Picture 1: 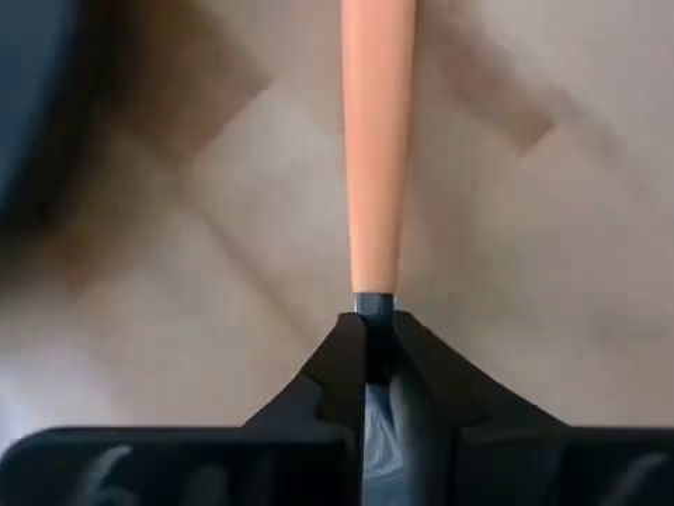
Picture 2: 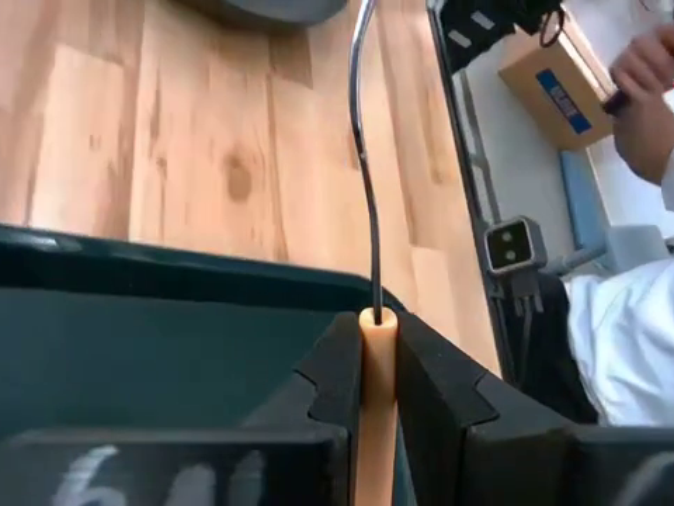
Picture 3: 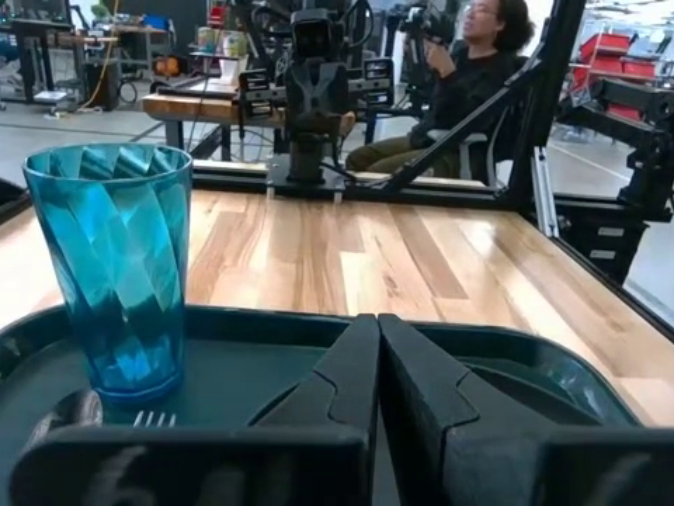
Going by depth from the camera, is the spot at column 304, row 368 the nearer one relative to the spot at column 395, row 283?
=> Yep.
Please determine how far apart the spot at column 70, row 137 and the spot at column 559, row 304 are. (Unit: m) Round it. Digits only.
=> 4.97
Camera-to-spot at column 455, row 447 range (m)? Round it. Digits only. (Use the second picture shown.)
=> 0.06
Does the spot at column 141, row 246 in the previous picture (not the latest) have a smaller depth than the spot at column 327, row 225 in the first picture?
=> Nope.
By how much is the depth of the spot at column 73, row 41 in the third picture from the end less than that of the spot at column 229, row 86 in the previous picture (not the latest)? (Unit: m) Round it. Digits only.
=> 0.20
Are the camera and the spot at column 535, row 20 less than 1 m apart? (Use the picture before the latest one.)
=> Yep.
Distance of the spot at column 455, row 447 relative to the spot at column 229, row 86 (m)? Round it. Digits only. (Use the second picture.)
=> 0.31
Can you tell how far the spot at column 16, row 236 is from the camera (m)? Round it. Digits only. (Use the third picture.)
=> 0.53
